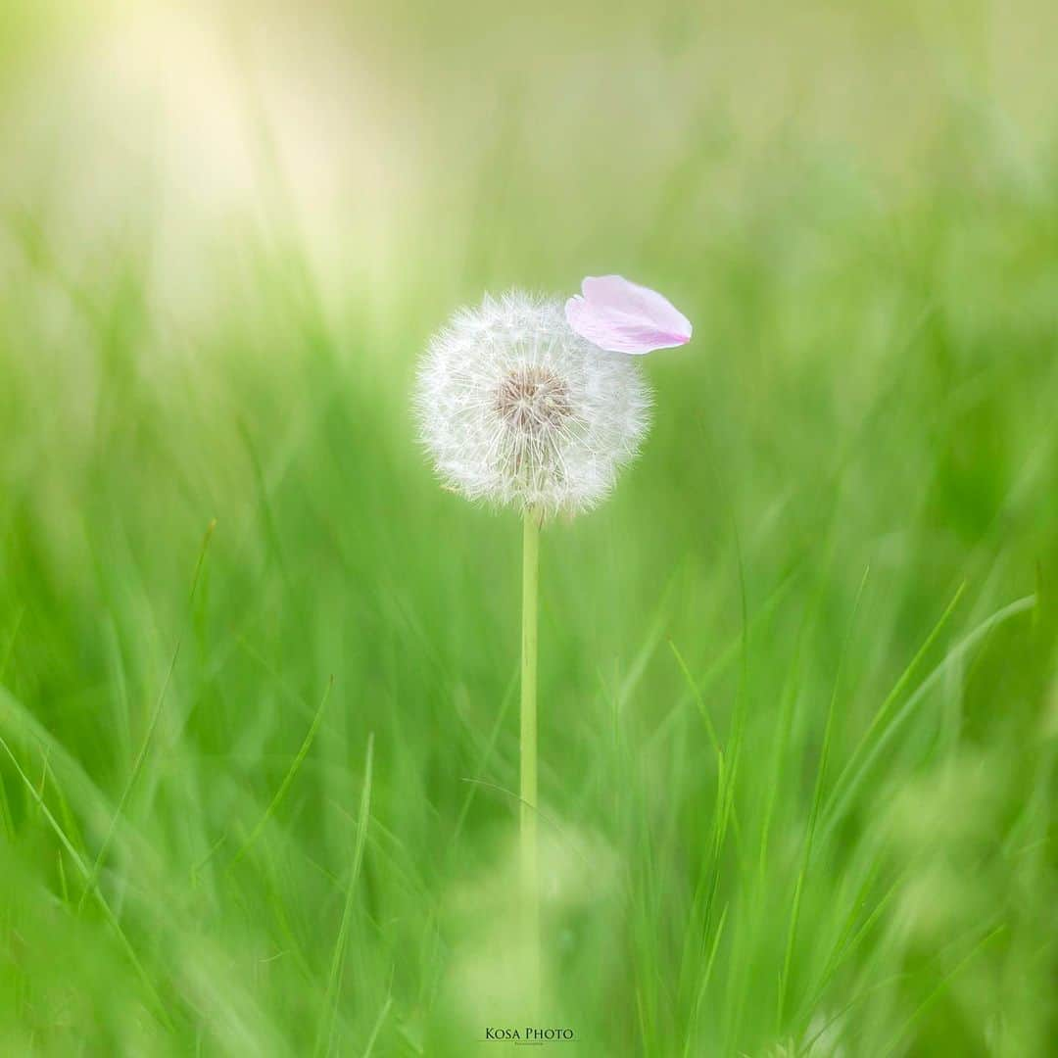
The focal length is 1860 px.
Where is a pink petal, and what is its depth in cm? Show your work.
Location: (625, 316)
Edges: (566, 302), (690, 332)
Size in pixels = sqrt((690 - 566)^2 + (332 - 302)^2) = 128 px
Physical size: about 2.2 cm
Depth = focal length * physical size / size in pixels = 1860 * 2.2 / 128 = 32.0 cm
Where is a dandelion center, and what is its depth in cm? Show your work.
Location: (533, 400)
Edges: (499, 388), (572, 411)
Size in pixels = sqrt((572 - 499)^2 + (411 - 388)^2) = 77 px
Physical size: about 1.4 cm
Depth = focal length * physical size / size in pixels = 1860 * 1.4 / 77 = 33.8 cm
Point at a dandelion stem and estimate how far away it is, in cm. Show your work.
Location: (528, 759)
Edges: (528, 510), (532, 1014)
Size in pixels = sqrt((532 - 528)^2 + (1014 - 510)^2) = 504 px
Physical size: about 8.5 cm
Depth = focal length * physical size / size in pixels = 1860 * 8.5 / 504 = 31.4 cm
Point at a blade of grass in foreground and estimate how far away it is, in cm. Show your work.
Location: (814, 810)
Edges: (776, 1027), (868, 566)
Size in pixels = sqrt((868 - 776)^2 + (1027 - 566)^2) = 470 px
Physical size: about 8.3 cm
Depth = focal length * physical size / size in pixels = 1860 * 8.3 / 470 = 32.8 cm
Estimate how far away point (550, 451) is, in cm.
33.8
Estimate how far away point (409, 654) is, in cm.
41.8
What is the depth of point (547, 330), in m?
0.343
